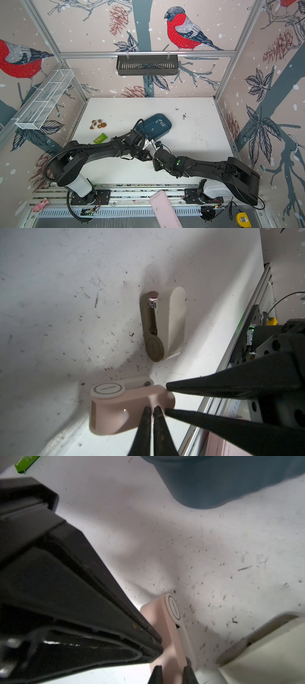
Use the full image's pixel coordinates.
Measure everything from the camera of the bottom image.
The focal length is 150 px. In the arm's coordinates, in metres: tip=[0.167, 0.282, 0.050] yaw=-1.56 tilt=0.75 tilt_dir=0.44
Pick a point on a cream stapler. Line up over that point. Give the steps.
Cream stapler: at (285, 654)
Going straight down, the gripper lands at: (171, 673)
Error right in the image ≈ 0.062 m
Error up in the image ≈ 0.013 m
Image right, in the arm's axes = (cos(yaw), sin(yaw)) = (cos(-1.56), sin(-1.56)) = (0.011, -1.000)
Image up, in the arm's axes = (-sin(yaw), cos(yaw)) = (1.000, 0.011)
Move = error right · image right + error up · image up = 0.062 · (0.011, -1.000) + 0.013 · (1.000, 0.011) = (0.014, -0.062) m
Goal = tip + move = (0.167, 0.282) + (0.014, -0.062) = (0.181, 0.220) m
Distance to move = √(0.014² + (-0.062)²) = 0.064 m
Lined up before the move (within 0.02 m)? 0.064 ≥ 0.02, so no
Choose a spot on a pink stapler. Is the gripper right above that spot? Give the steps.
Pink stapler: at (171, 636)
Going straight down, the gripper lands at: (171, 673)
Error right in the image ≈ -0.002 m
Error up in the image ≈ 0.020 m
Image right, in the arm's axes = (cos(yaw), sin(yaw)) = (cos(-1.56), sin(-1.56)) = (0.011, -1.000)
Image up, in the arm's axes = (-sin(yaw), cos(yaw)) = (1.000, 0.011)
Move = error right · image right + error up · image up = -0.002 · (0.011, -1.000) + 0.020 · (1.000, 0.011) = (0.020, 0.002) m
Goal = tip + move = (0.167, 0.282) + (0.020, 0.002) = (0.187, 0.284) m
Distance to move = √(0.020² + 0.002²) = 0.02010 m
Lined up (within 0.02 m)? 0.02010 ≥ 0.02, so no
